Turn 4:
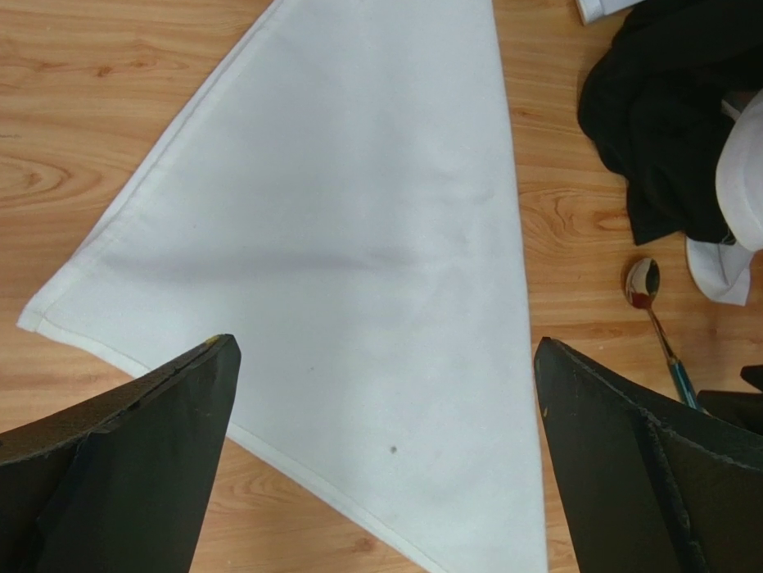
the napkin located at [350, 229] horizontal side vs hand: left
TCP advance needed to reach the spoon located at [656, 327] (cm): 19.4
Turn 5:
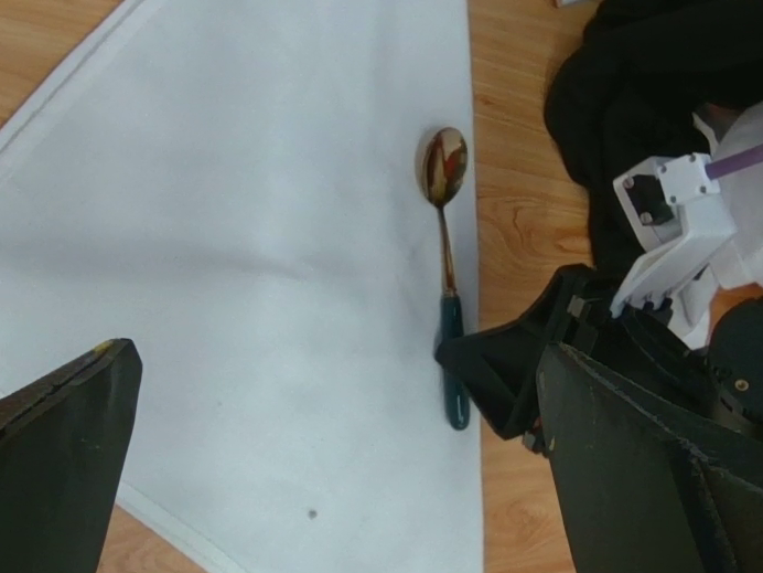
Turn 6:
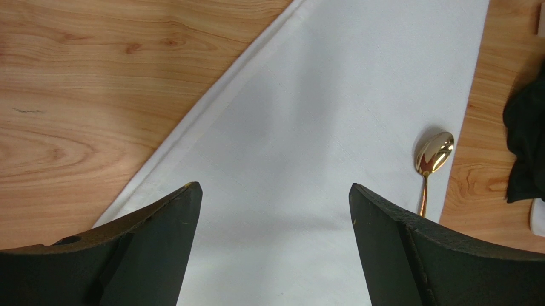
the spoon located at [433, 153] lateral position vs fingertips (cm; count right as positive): +14.8
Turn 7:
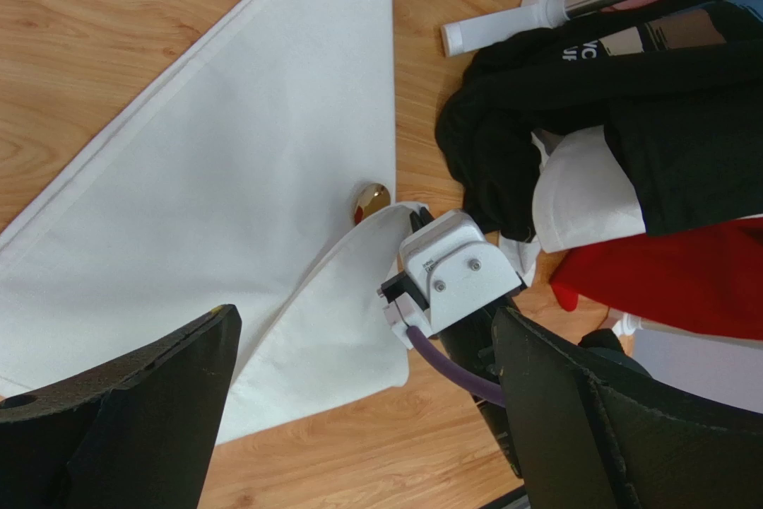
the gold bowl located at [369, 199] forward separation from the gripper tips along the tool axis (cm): 21.8
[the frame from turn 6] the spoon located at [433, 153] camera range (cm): 25.9
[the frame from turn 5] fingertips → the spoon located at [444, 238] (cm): 31.0
